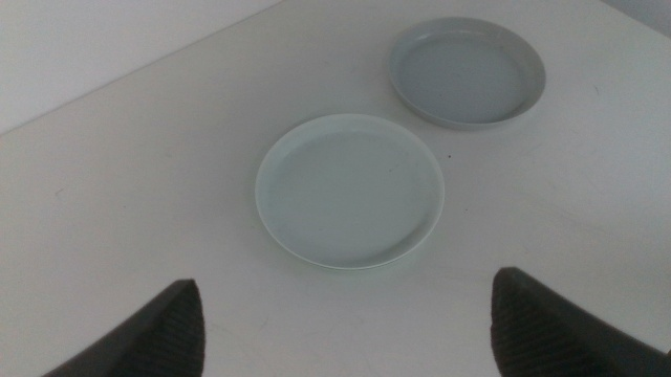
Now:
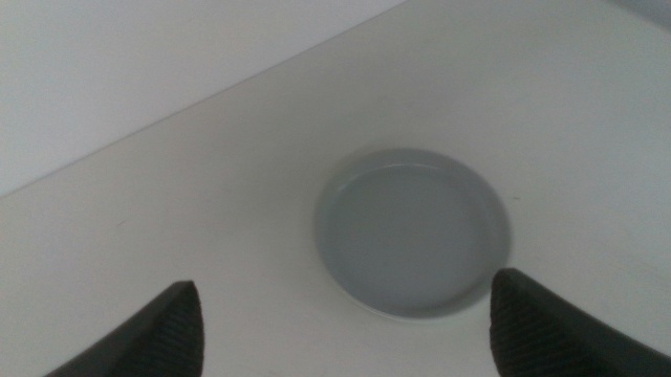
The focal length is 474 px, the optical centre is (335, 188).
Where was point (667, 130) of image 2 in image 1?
[592, 94]
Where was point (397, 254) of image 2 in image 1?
[340, 215]
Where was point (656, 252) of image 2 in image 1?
[577, 206]
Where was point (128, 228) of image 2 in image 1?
[70, 197]
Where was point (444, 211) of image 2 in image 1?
[384, 173]
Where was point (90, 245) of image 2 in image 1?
[31, 214]
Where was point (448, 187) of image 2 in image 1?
[388, 151]
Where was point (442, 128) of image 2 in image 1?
[385, 95]
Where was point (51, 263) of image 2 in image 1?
out of view
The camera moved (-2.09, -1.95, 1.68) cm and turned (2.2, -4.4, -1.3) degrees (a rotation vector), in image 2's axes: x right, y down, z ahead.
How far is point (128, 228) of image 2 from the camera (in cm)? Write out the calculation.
In image 1: (70, 197)
Lens distortion: small
Corrected for the turn = (70, 197) rotated by (-2.2, 4.4, 1.3) degrees = (115, 209)
Shift in y = 209 - 228 = -19 px
Pixels from centre = 209 - 188 = 21 px
Depth = (focal length * move down - pixels from centre * move ahead) / shift = (474 * (-1.95) - 21 * 1.68) / (-19) = (-924.3 - 35.28) / (-19) = -959.58 / (-19) = 50.5 cm
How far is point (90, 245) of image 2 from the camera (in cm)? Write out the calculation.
In image 1: (31, 214)
Lens distortion: small
Corrected for the turn = (31, 214) rotated by (-2.2, 4.4, 1.3) degrees = (79, 225)
Shift in y = 225 - 245 = -20 px
Pixels from centre = 225 - 188 = 37 px
Depth = (focal length * move down - pixels from centre * move ahead) / shift = (474 * (-1.95) - 37 * 1.68) / (-20) = (-924.3 - 62.16) / (-20) = -986.46 / (-20) = 49.3 cm
